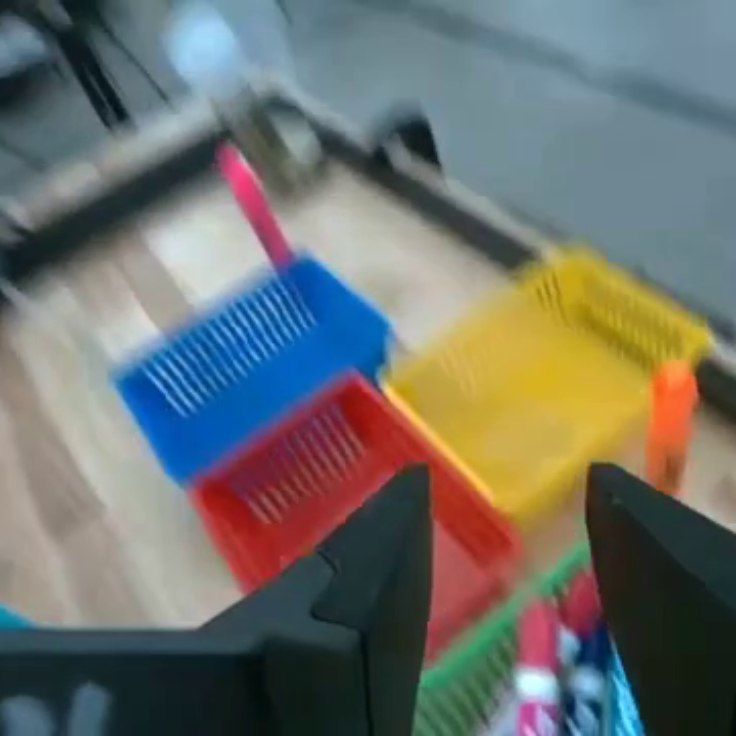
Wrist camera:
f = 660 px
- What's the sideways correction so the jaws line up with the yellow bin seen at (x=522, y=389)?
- It's 3.7 cm to the right.
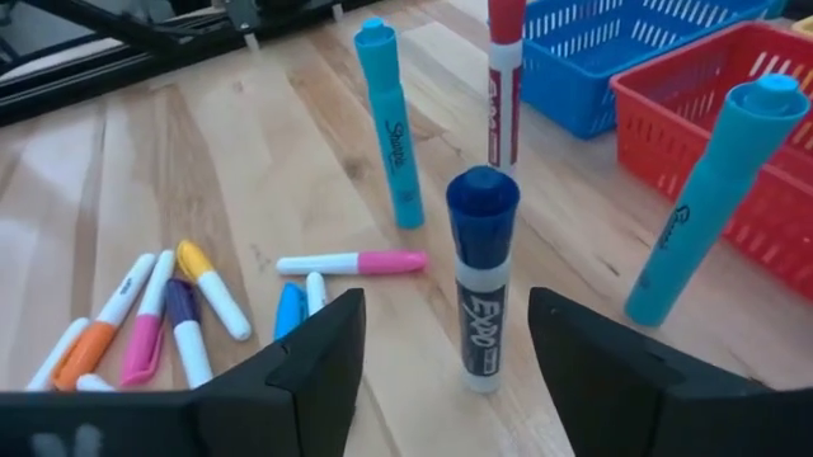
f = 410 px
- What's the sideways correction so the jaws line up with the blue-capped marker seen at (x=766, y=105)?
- It's 8.6 cm to the right.
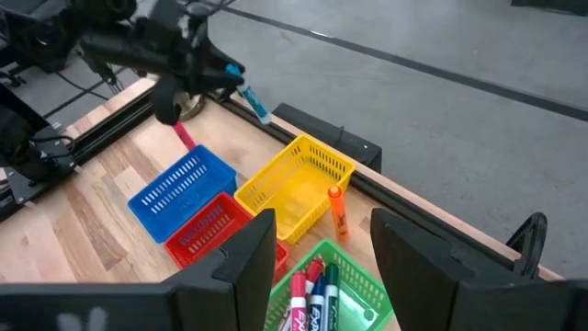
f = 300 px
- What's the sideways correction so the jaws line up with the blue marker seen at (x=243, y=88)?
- It's 8.7 cm to the left.
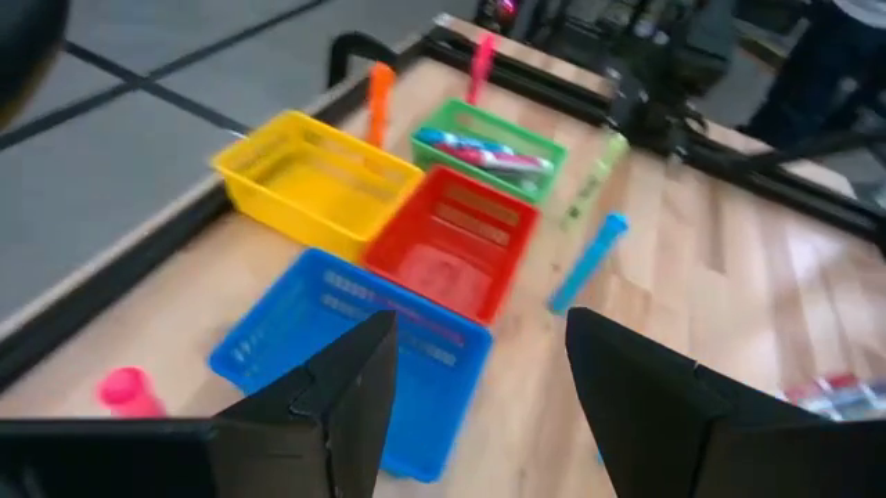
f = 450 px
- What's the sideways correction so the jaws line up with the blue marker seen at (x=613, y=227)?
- It's 11.6 cm to the right.
